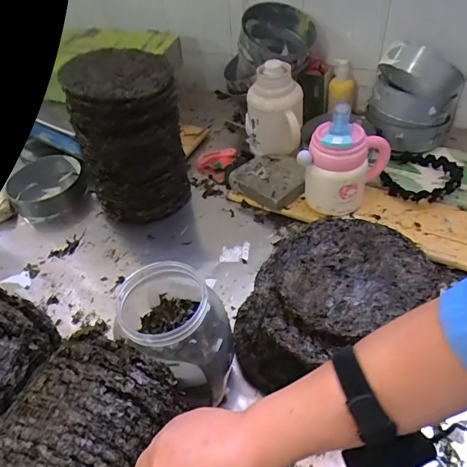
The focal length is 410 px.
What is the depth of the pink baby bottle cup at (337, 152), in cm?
78.4
